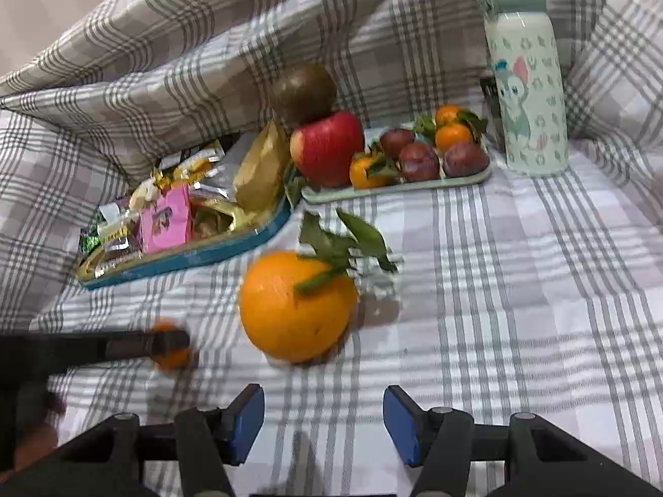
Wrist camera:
> Would pulling the bottle at <523, 51> toward the large orange at <289, 326> mean dragging it to the left in the image?
yes
> Numbering the items starting from the image's right edge, which gets number 1, the bottle at <523, 51> or the large orange at <289, 326>?
the bottle
> If a sensor reports each object's distance from the lens in meters, which reading would be higher, the large orange at <289, 326> or the kiwi?
the kiwi
> By the rule that equal-sized things look smaller with distance, which of two equal-sized objects at these positions would seem largest, the kiwi or the large orange at <289, 326>?
the large orange
> Scrolling through this picture from its upper end, which of the large orange at <289, 326> or the bottle at <523, 51> do you come across first?
the bottle
